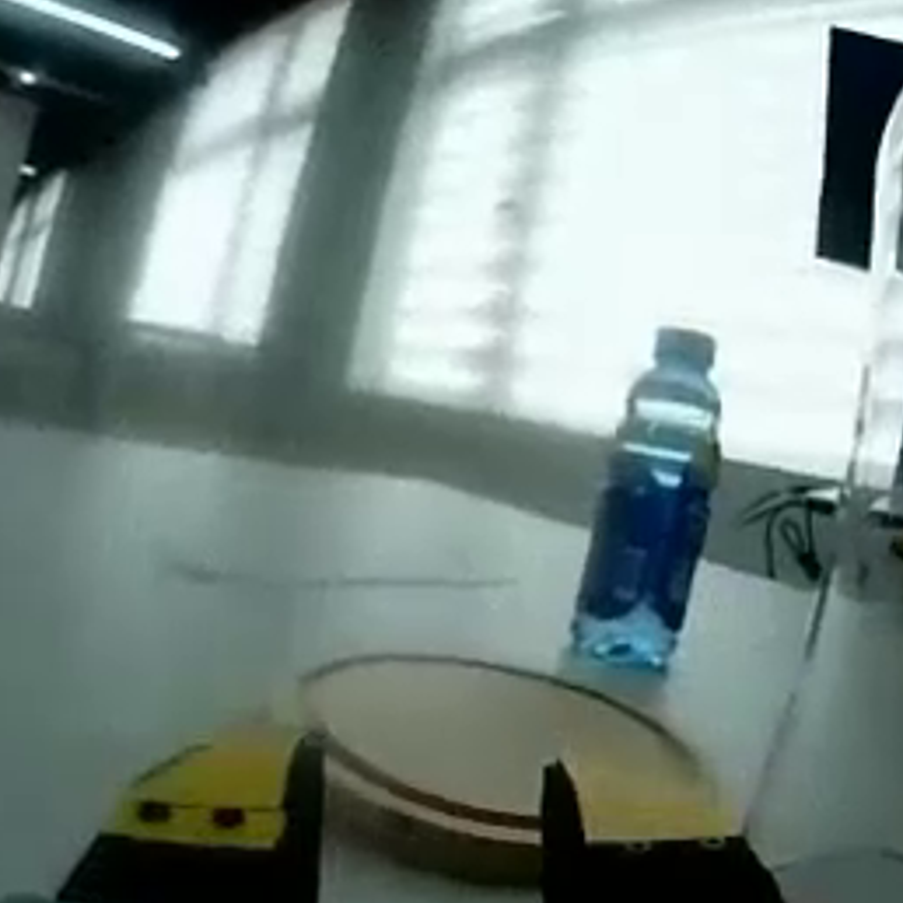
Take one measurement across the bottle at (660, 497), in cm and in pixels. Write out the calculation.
Actual size: about 7.1 cm
Edge pixels: (603, 486), (713, 509)
Apparent size = sqrt((713 - 603)^2 + (509 - 486)^2) = 112 px
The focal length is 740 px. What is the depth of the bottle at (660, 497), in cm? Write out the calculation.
Depth = focal length * actual size / apparent size = 740 * 7.1 / 112 = 46.9 cm
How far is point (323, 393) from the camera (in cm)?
255.5
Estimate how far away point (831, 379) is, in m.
1.339
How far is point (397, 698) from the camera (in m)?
0.283
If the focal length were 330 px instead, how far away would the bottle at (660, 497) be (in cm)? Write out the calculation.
Depth = focal length * actual size / apparent size = 330 * 7.1 / 112 = 20.9 cm
